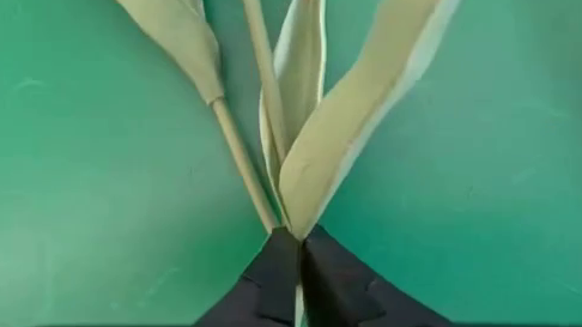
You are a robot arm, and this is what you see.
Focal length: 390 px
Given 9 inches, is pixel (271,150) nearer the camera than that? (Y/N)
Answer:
Y.
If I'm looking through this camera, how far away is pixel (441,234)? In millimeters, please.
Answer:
111
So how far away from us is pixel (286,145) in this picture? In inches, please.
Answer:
4.5
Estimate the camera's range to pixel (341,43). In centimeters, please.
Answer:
11.2
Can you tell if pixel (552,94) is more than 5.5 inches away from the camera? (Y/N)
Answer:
N.
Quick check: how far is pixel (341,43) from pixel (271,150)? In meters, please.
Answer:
0.036
